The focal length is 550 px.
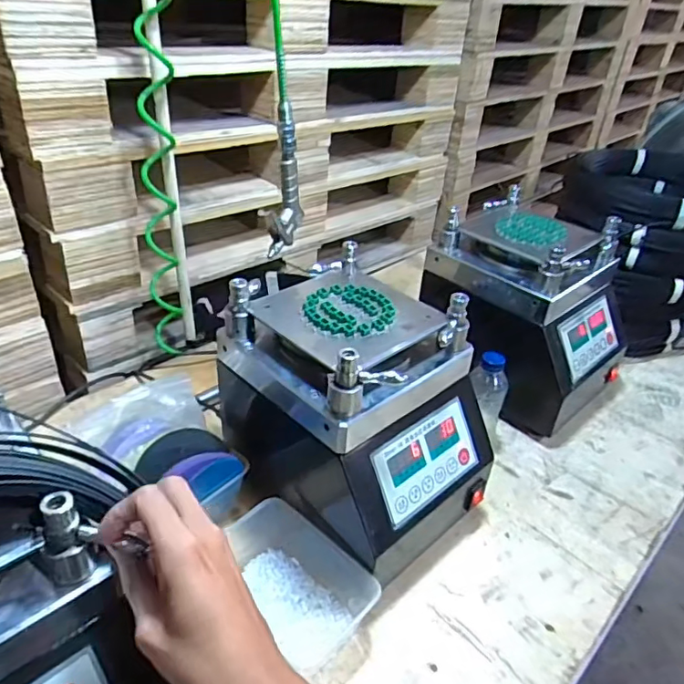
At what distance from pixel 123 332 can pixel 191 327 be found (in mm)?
129

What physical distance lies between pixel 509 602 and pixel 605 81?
1.887 metres

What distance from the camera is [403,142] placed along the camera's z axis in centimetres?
139.6

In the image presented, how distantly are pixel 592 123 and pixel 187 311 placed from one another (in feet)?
5.581

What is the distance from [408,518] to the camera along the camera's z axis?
587mm

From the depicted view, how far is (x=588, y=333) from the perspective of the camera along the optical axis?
85.7cm

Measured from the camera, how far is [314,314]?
61.2cm

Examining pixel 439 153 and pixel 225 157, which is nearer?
pixel 225 157

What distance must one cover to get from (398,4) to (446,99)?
0.883 feet

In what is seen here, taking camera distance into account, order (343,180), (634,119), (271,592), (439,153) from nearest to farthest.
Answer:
(271,592) → (343,180) → (439,153) → (634,119)

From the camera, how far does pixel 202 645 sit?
31.1 cm

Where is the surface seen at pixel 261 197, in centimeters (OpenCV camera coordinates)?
(-16.1, -28.9, 110.5)

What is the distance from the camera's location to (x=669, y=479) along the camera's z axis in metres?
0.819

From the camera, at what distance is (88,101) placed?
806mm

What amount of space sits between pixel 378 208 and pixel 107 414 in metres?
0.961

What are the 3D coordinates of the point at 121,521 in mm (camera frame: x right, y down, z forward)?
(-138, 113, 348)

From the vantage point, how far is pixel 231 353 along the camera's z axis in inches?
25.50

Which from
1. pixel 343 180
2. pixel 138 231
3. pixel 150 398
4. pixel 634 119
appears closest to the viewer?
pixel 150 398

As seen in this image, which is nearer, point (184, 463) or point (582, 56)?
point (184, 463)

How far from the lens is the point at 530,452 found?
33.58 inches

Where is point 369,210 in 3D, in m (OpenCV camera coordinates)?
(0.071, -0.335, 1.408)

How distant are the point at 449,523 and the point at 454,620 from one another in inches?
4.24

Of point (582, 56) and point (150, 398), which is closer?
point (150, 398)
